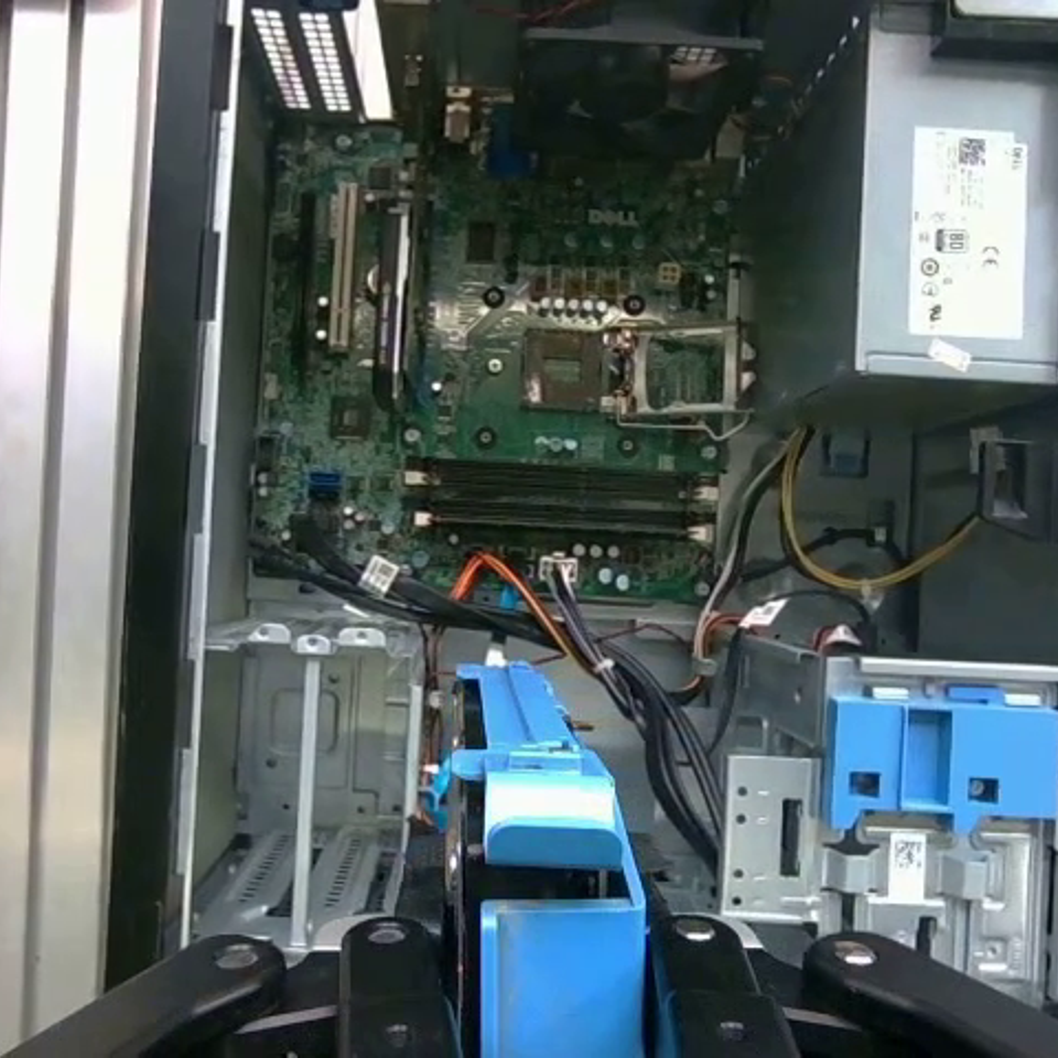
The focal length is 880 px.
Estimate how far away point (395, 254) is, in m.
0.393
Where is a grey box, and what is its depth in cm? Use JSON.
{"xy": [838, 214], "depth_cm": 34.3}
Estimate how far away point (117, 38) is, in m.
0.483
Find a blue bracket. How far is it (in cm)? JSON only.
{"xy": [966, 759], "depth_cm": 30.6}
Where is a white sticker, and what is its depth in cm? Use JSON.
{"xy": [970, 175], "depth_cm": 32.2}
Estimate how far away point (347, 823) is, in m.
0.470
